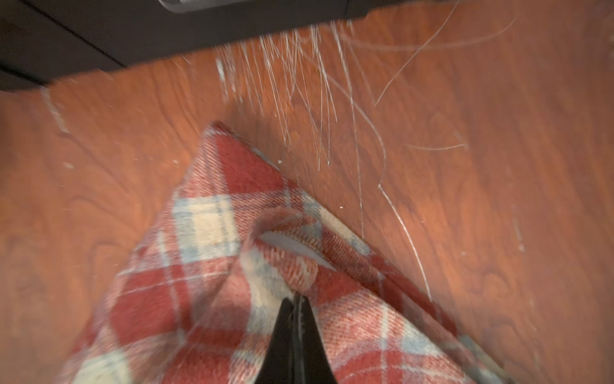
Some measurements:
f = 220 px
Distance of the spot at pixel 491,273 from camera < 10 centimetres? No.
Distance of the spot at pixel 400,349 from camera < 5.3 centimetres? No.
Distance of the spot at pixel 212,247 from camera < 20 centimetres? Yes.
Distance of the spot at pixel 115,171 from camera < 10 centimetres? No.
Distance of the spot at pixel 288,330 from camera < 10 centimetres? Yes.
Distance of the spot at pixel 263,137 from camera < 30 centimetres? Yes.
